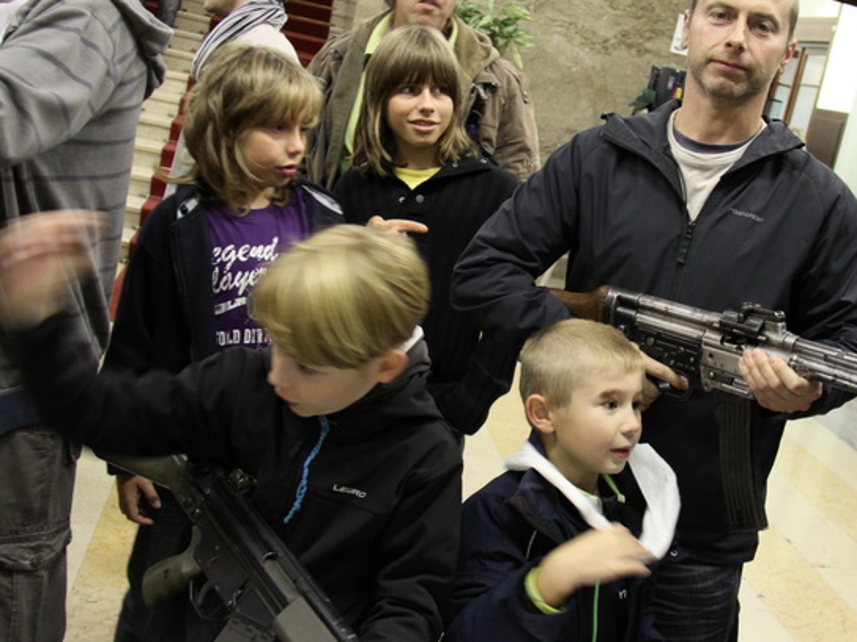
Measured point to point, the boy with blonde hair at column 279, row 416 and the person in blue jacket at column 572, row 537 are 1.3 ft apart.
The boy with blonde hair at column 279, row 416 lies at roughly 5.2 ft from the camera.
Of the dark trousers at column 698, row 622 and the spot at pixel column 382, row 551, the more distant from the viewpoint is the dark trousers at column 698, row 622.
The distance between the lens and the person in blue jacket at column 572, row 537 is 5.5 ft.
